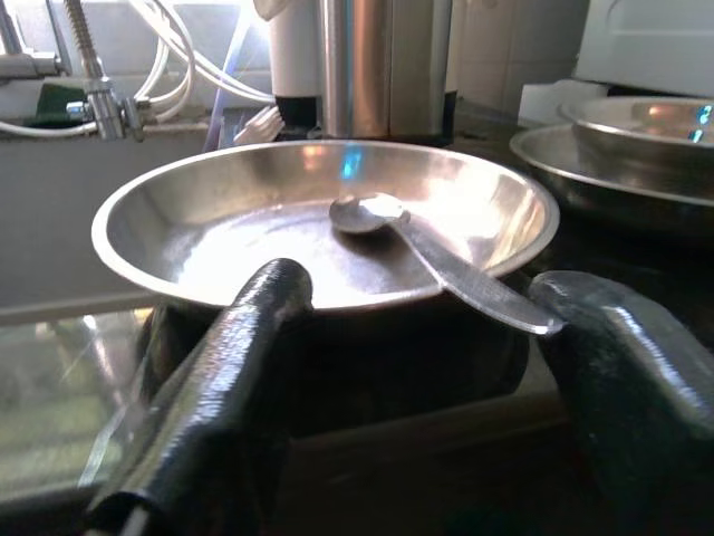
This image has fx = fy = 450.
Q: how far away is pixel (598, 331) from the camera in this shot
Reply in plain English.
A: Measured from the camera, pixel (598, 331) is 7.1 cm away.
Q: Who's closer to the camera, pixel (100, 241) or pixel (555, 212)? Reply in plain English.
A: Out of pixel (100, 241) and pixel (555, 212), closest to the camera is pixel (100, 241).
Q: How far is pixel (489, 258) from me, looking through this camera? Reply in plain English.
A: Seen from the camera, pixel (489, 258) lies at a depth of 19.7 cm.
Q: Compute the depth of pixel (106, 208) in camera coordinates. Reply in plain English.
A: The range from the camera to pixel (106, 208) is 17.3 cm.
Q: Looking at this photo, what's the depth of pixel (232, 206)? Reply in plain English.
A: The range from the camera to pixel (232, 206) is 24.2 cm.
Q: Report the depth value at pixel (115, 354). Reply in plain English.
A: From where the picture was taken, pixel (115, 354) is about 14.9 cm away.
